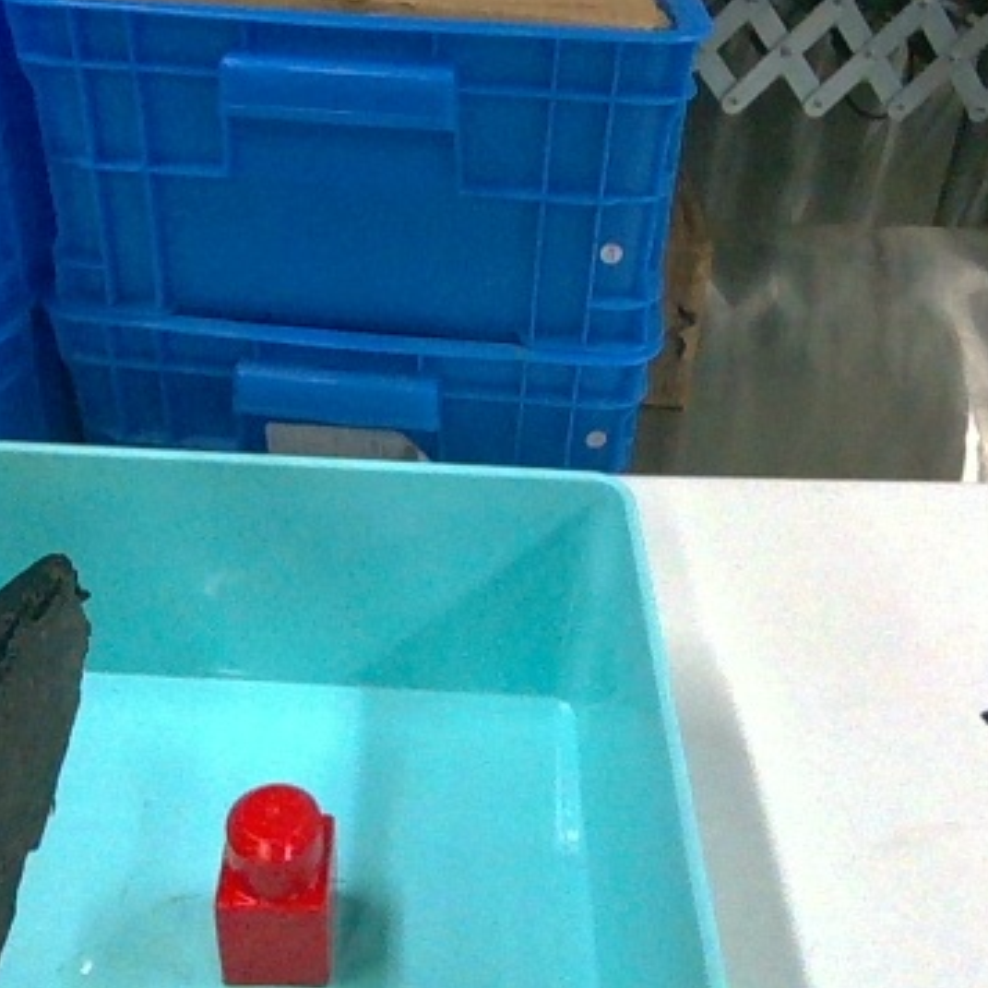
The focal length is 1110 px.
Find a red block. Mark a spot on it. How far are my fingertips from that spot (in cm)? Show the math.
Where the fingertips would meet: at (542, 601), depth: about 10.1 cm
Red block: at (275, 895), depth: about 29.6 cm
Ahead = object depth - fingertip depth = 29.6 - 10.1 = 19.5 cm
Right of the fingertips: about -5.4 cm
Down from the fingertips: about 12.3 cm
Total distance = sqrt(ahead^2 + right^2 + down^2) = sqrt(19.5^2 + (-5.4)^2 + 12.3^2) = 23.7 cm
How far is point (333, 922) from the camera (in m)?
0.309
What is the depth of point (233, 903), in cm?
29.5
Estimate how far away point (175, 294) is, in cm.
54.8
